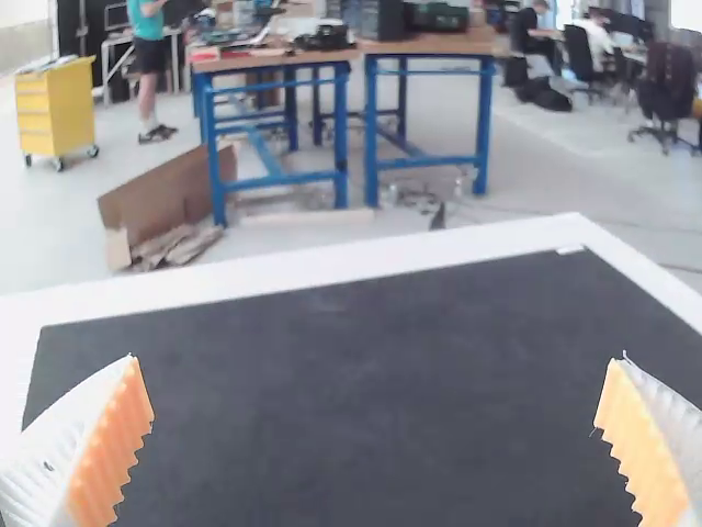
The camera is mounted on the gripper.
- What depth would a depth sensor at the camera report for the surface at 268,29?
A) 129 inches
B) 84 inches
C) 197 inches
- A
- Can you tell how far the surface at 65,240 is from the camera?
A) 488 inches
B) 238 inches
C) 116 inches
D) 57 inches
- C
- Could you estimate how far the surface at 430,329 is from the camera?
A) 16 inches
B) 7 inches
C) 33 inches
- C
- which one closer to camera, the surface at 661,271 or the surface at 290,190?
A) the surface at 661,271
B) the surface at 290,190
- A
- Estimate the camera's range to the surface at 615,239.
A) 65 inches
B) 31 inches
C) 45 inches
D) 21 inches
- C
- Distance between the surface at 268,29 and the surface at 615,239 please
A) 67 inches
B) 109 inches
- B
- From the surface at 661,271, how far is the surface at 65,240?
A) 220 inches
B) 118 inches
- B
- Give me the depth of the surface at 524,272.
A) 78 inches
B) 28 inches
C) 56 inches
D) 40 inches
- D
